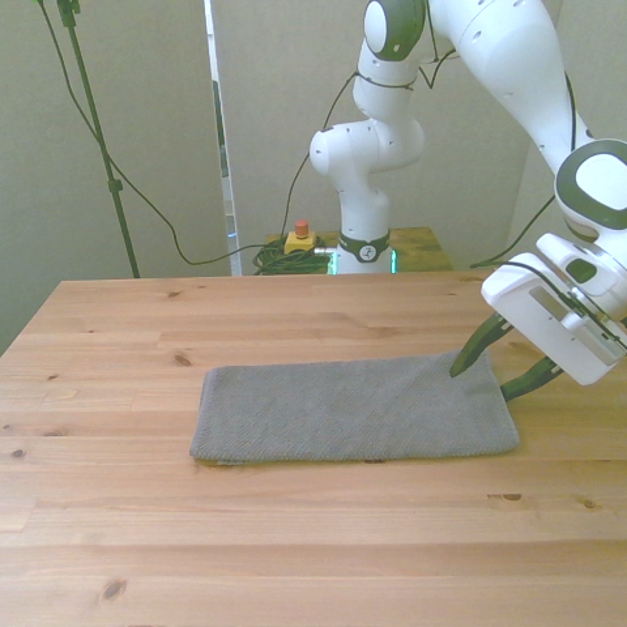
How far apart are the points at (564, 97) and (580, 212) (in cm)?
20.4
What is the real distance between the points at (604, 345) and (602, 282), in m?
0.10
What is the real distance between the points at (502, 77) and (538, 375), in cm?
38.3
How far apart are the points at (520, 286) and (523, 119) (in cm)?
27.7
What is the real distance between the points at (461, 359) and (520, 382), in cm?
9.3
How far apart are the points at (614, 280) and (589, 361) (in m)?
0.12
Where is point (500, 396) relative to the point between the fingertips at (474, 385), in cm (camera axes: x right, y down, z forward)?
3.7, 1.5, 0.8
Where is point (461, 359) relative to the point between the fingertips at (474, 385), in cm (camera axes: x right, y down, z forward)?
-2.7, -3.7, -2.9
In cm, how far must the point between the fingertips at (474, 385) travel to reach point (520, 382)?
5.8
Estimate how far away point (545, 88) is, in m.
0.67
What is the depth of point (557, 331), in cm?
60.2
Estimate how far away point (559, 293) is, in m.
0.58
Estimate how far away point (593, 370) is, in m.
0.63
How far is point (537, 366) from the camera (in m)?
0.65
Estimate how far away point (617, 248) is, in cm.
55.2
